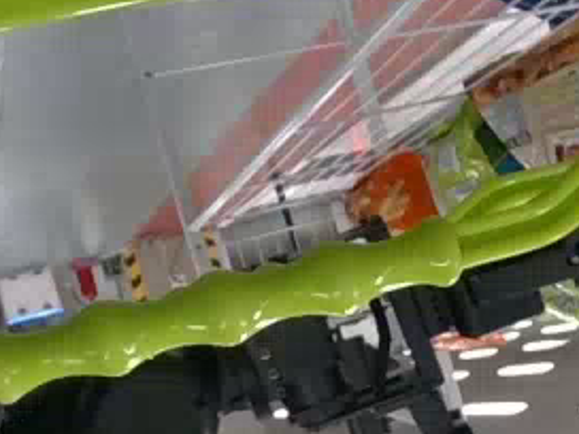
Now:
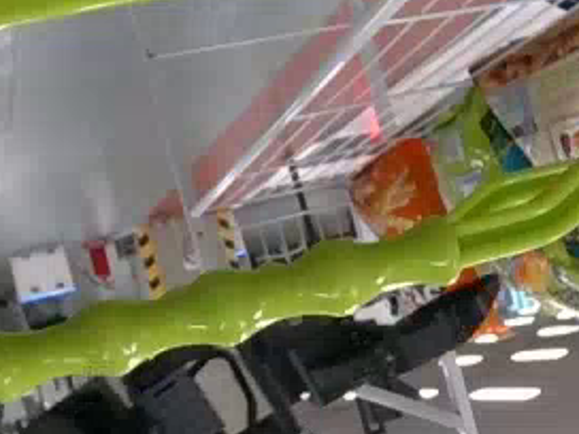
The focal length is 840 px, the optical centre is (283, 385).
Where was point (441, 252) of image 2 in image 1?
moved
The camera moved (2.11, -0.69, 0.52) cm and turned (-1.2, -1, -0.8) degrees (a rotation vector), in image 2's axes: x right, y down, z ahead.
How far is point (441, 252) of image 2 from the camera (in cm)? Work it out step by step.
In image 1: it moved, so can't triangulate
Depth by eye ≈ 17.1 cm
